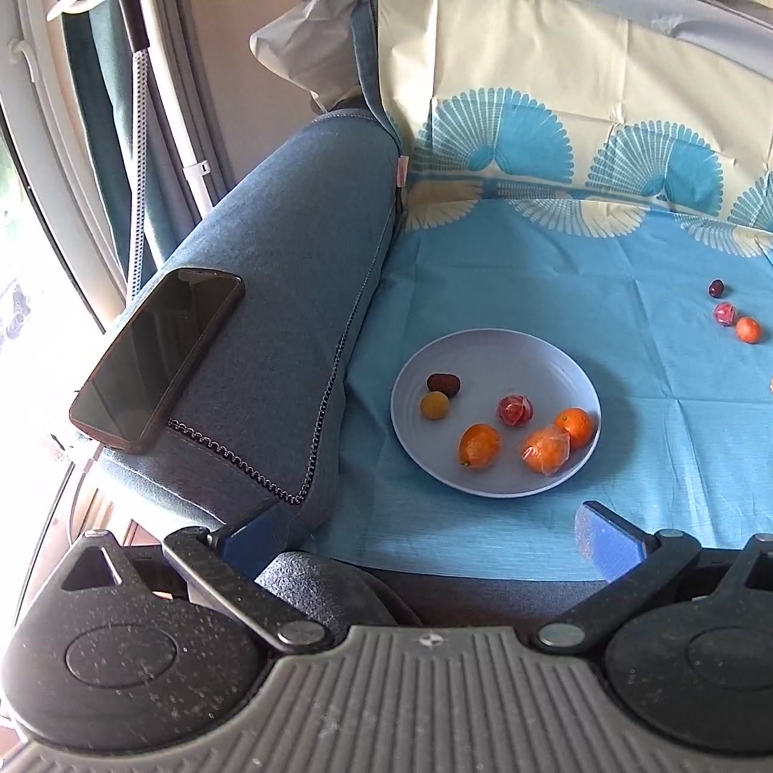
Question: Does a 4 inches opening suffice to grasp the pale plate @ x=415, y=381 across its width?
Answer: No

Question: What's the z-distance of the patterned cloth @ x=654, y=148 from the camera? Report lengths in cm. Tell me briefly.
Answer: The patterned cloth @ x=654, y=148 is at a depth of 60.7 centimetres.

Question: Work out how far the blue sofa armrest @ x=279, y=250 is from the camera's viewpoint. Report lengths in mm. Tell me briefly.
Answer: The blue sofa armrest @ x=279, y=250 sits 378 millimetres from the camera.

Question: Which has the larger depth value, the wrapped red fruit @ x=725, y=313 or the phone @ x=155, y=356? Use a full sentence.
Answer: In terms of distance to the camera, between the wrapped red fruit @ x=725, y=313 and the phone @ x=155, y=356 the larger belongs to the wrapped red fruit.

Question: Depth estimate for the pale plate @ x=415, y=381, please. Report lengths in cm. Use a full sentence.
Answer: The camera sees the pale plate @ x=415, y=381 at a depth of 44.2 centimetres.

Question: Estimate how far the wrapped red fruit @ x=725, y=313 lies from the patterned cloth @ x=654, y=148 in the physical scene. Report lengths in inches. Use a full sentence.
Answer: Taking depth into account, the patterned cloth @ x=654, y=148 and the wrapped red fruit @ x=725, y=313 are 13.0 inches apart.

